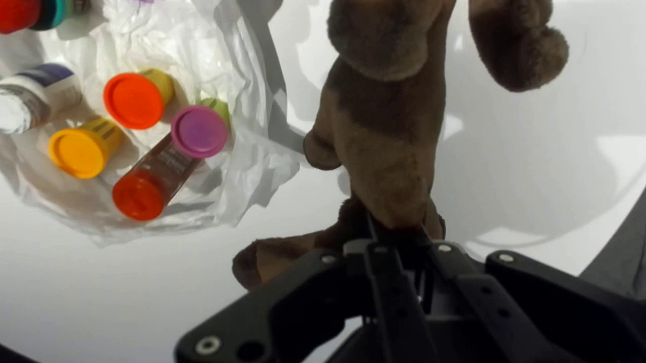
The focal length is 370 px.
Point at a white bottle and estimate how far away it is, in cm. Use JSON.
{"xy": [41, 91], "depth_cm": 31.9}
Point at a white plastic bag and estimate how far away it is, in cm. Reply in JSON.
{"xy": [182, 37], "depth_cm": 33.3}
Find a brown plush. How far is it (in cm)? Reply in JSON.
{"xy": [373, 135], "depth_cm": 13.6}
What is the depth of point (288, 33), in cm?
35.3
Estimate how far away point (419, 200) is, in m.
0.141
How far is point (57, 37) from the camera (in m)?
0.350
